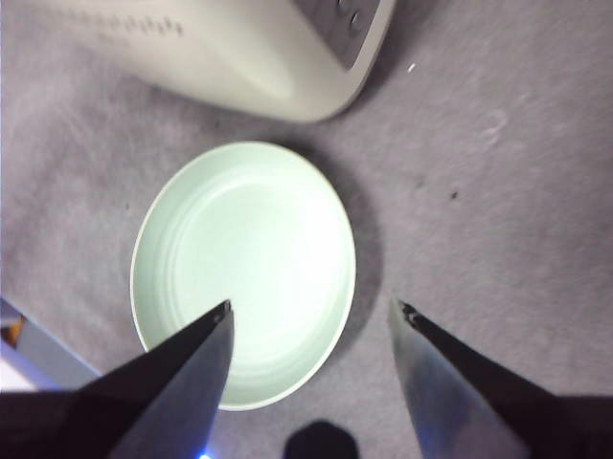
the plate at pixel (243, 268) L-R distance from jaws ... Left: 6 centimetres
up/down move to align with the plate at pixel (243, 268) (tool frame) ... Down: 8 centimetres
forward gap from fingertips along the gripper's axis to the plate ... 20 centimetres
